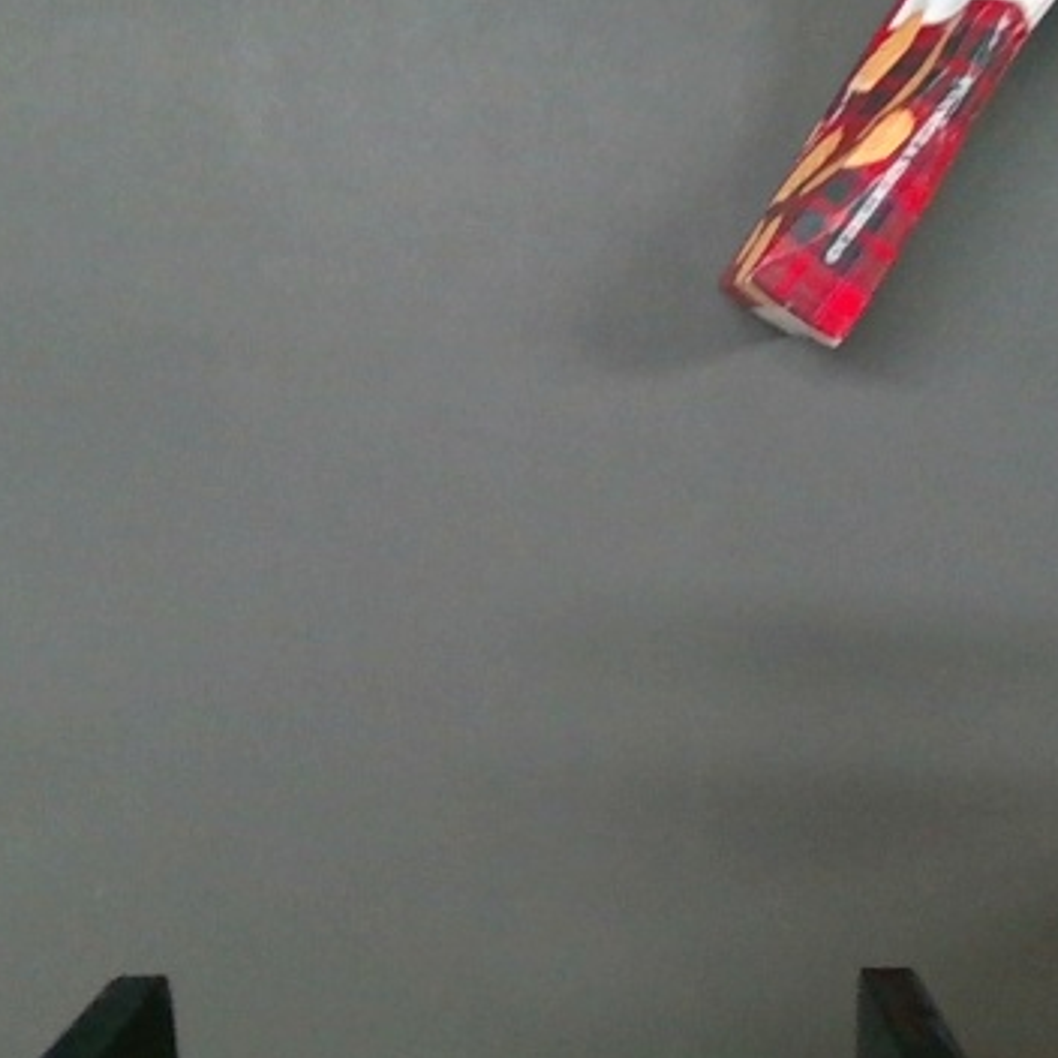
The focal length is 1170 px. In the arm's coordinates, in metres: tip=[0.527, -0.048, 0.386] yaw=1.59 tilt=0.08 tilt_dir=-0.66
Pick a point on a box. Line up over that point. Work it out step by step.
Box: at (906, 142)
Spot straight below the gripper: (604, 536)
Error right in the picture ≈ 0.108 m
Error up in the picture ≈ 0.151 m
Picture right, in the arm's axes = (cos(yaw), sin(yaw)) = (cos(1.59), sin(1.59)) = (-0.019, 1.000)
Picture up, in the arm's axes = (-sin(yaw), cos(yaw)) = (-1.000, -0.019)
Move = error right × picture right + error up × picture up = 0.108 × (-0.019, 1.000) + 0.151 × (-1.000, -0.019) = (-0.153, 0.105) m
New position = tip + move = (0.527, -0.048) + (-0.153, 0.105) = (0.374, 0.057) m
Length of the move = √((-0.153)² + 0.105²) = 0.186 m
Already lined up (within 0.02 m)? 0.186 ≥ 0.02, so no
